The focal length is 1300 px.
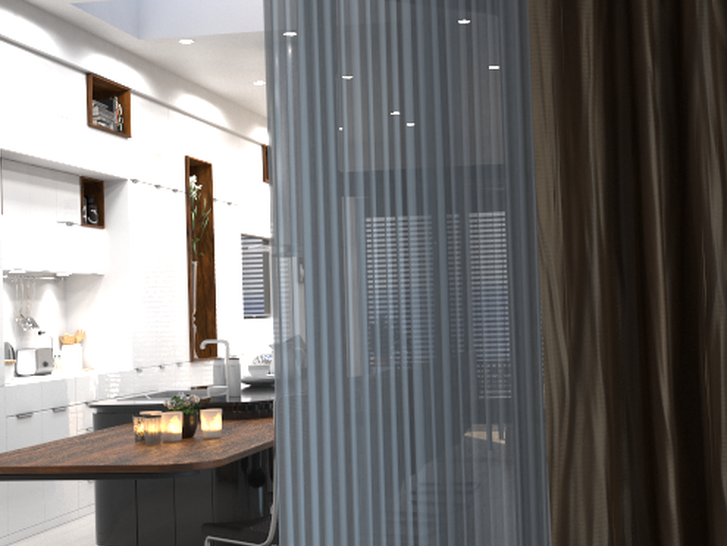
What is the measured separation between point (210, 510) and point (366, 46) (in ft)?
15.2

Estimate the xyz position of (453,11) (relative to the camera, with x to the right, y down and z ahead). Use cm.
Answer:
(17, -50, 250)

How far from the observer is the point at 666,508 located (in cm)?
224

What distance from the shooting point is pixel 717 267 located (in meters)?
2.30

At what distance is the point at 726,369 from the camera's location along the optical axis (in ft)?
7.50

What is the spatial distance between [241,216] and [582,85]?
10464mm

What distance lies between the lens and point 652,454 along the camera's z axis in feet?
7.47

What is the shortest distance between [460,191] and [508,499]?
0.59m

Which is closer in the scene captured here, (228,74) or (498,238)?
(498,238)

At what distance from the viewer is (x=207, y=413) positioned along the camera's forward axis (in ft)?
18.9

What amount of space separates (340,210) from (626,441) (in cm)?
70

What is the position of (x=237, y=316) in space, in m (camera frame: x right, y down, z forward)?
(-1.19, 0.41, 12.41)

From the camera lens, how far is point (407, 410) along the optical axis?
97.5 inches

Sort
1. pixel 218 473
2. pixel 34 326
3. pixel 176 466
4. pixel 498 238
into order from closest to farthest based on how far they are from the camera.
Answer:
pixel 498 238 → pixel 176 466 → pixel 218 473 → pixel 34 326

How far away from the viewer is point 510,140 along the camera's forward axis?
8.04 ft

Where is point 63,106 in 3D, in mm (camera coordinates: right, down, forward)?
(-2019, -1125, 8884)

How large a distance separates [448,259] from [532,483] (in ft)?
1.48

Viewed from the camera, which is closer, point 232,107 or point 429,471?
point 429,471

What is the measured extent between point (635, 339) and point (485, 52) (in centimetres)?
62

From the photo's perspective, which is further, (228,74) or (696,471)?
(228,74)

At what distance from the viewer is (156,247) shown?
10439 mm

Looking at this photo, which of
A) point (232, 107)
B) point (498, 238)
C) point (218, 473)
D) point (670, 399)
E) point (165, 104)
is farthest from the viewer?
point (232, 107)

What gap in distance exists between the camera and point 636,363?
232 cm
